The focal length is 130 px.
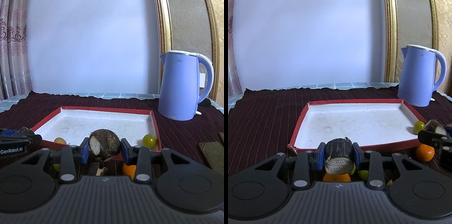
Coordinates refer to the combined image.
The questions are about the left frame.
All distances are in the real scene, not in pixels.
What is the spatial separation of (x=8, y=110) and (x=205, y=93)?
34.71 inches

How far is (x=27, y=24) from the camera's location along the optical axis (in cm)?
88.1

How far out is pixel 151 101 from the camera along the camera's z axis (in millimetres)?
564

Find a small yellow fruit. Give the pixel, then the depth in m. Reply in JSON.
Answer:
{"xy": [60, 140], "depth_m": 0.273}

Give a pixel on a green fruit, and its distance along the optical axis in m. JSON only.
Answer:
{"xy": [149, 141], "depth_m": 0.262}

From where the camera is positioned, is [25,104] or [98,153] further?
[25,104]

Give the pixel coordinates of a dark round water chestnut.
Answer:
[105,144]

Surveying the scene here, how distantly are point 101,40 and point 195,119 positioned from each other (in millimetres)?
781

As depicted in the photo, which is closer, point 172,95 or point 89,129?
point 89,129

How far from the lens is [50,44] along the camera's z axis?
0.918 metres

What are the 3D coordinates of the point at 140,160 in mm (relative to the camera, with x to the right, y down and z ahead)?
(18, 30, 75)

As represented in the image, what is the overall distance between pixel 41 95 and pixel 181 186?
826mm

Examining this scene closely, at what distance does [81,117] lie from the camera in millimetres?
426

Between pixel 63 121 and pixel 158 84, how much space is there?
671 mm

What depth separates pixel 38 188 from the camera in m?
0.043

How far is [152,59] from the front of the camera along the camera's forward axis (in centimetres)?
78.4

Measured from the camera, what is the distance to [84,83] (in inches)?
38.88

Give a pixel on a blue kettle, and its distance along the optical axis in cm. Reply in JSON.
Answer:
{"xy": [184, 86], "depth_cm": 36.8}

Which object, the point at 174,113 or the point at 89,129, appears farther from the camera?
the point at 174,113

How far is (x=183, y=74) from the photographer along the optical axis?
14.01 inches

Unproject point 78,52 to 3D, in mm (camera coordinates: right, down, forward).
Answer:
(-255, -458, 898)
